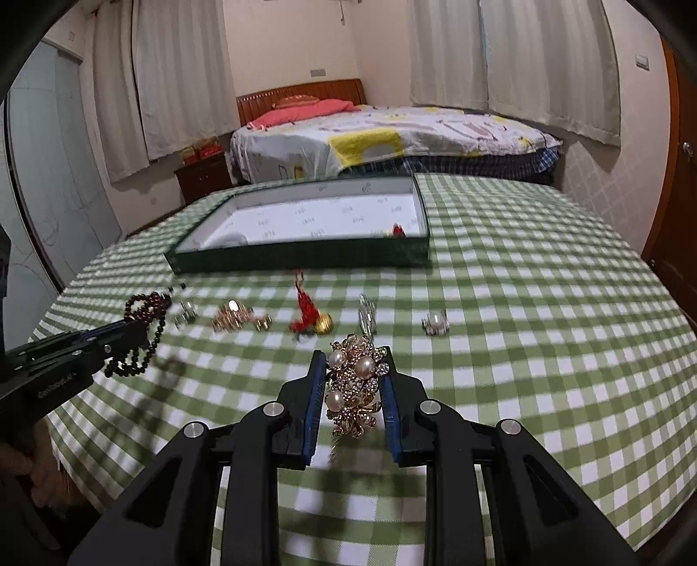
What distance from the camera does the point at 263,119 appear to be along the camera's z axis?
1.85 metres

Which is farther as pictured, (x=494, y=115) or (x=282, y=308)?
(x=494, y=115)

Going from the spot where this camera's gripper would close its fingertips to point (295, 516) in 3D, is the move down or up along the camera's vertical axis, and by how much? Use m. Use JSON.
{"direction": "down", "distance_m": 0.085}

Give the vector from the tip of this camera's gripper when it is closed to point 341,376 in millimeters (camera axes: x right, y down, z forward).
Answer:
(-5, 0, -18)

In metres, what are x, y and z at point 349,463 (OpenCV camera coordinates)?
(-0.001, 0.097, 0.128)

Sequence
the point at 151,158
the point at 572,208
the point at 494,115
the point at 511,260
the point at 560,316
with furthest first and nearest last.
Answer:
1. the point at 151,158
2. the point at 494,115
3. the point at 572,208
4. the point at 511,260
5. the point at 560,316

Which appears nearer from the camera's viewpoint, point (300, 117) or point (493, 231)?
point (493, 231)

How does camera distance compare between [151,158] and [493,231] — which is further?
[151,158]

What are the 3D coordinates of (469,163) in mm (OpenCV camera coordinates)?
(421, -459, 812)

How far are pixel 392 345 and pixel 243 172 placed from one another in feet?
6.82

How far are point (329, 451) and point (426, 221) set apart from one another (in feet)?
0.73

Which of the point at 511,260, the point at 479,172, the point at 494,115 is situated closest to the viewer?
the point at 511,260

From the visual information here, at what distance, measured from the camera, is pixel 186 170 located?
1732mm

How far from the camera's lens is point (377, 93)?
221.7 cm

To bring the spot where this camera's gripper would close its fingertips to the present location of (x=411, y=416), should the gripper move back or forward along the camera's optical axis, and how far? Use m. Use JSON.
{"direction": "back", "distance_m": 0.056}

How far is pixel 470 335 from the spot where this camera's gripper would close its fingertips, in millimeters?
106

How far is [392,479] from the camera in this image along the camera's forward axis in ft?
0.39

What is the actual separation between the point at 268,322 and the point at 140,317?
11.0 centimetres

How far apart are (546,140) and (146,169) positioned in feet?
10.10

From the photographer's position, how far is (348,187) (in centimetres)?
41.7

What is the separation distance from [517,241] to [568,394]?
8.09 inches

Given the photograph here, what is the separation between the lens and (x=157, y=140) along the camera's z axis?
62.69 inches

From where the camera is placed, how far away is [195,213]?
0.56m

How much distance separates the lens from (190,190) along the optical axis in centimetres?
183.7

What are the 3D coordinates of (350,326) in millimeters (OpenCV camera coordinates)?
(-1, 27, 210)

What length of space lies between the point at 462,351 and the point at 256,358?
0.507ft

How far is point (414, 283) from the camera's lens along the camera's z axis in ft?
0.79
